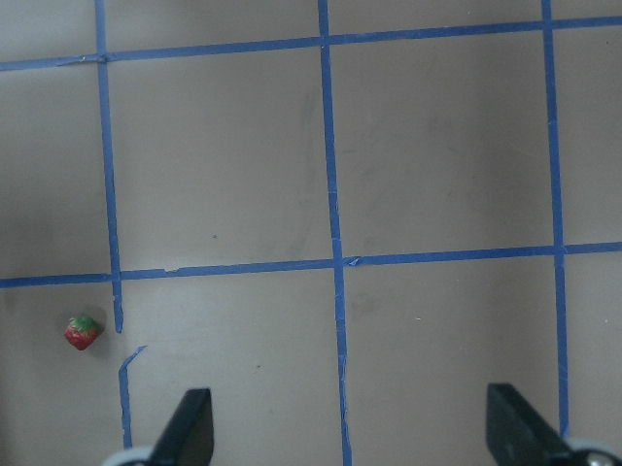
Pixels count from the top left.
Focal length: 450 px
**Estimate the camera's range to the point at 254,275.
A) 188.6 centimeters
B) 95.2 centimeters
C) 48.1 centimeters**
C

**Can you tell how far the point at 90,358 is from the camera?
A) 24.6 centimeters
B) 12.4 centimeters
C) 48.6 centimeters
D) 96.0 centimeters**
C

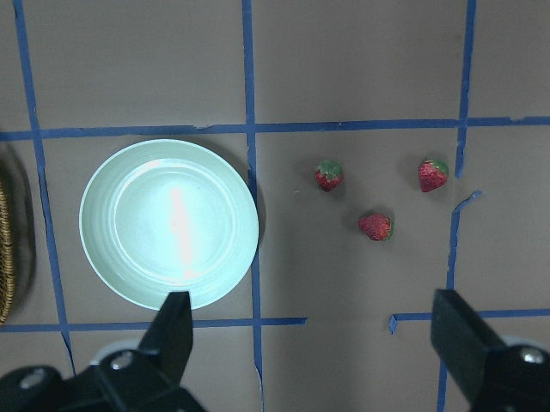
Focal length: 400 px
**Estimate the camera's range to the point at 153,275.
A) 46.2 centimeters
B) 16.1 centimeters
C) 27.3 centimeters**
A

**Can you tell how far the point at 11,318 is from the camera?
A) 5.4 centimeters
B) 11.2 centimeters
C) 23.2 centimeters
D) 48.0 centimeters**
D

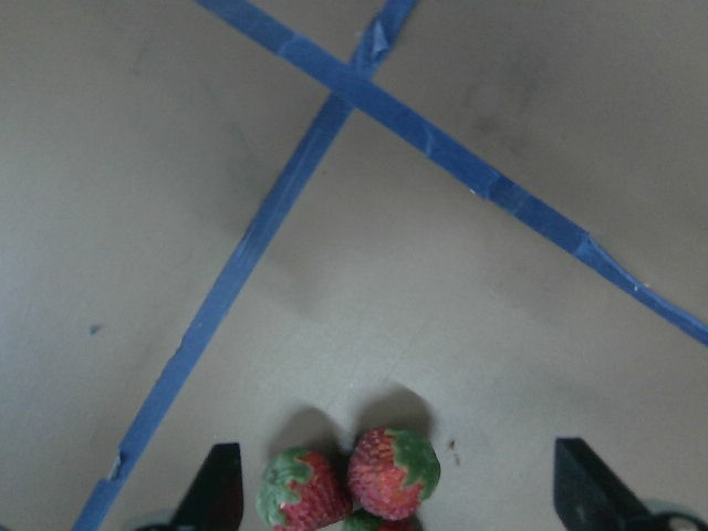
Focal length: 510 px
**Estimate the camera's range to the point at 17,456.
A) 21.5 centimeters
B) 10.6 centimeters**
A

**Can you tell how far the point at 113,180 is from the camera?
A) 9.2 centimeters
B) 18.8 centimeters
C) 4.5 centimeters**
B

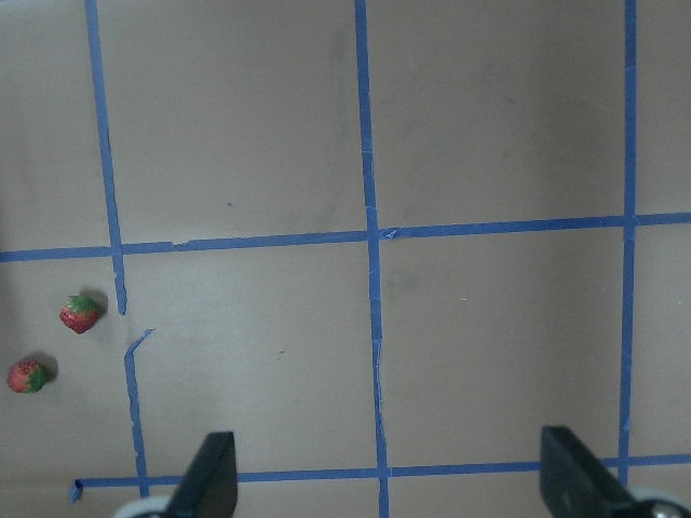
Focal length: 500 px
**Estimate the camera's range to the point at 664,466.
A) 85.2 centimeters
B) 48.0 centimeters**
B

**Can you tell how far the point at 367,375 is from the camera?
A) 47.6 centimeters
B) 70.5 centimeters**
A

